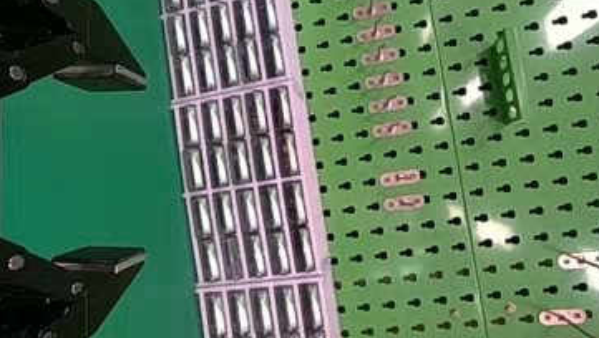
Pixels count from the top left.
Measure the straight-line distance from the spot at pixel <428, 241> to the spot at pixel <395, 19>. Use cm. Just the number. 45.3
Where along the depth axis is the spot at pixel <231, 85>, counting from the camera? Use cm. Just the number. 62.7
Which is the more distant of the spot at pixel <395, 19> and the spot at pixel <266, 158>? spot at pixel <395, 19>
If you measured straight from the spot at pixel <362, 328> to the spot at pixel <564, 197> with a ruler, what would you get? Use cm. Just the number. 46.0
